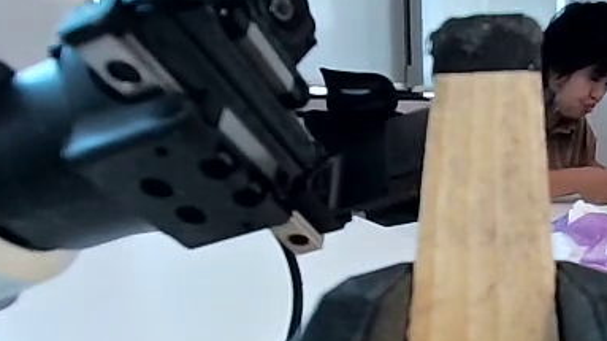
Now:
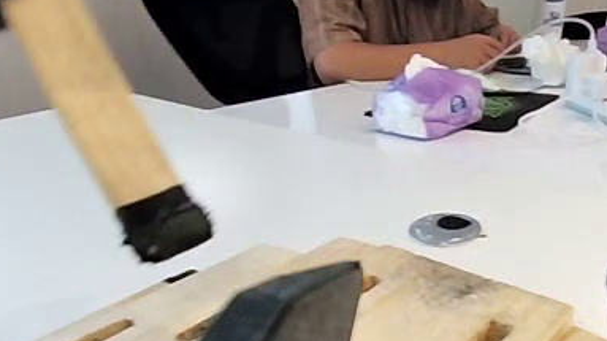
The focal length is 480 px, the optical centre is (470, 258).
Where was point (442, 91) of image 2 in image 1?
[602, 235]
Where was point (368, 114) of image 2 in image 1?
hidden
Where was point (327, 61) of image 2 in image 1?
hidden
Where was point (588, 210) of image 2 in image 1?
out of view
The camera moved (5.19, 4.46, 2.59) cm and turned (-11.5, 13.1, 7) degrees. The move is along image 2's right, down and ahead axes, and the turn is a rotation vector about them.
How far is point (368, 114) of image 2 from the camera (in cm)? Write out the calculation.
Same point in image 1: hidden, so can't triangulate
Estimated depth: about 75.3 cm
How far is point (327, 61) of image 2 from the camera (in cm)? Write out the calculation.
Same point in image 1: hidden, so can't triangulate
Estimated depth: about 96.7 cm
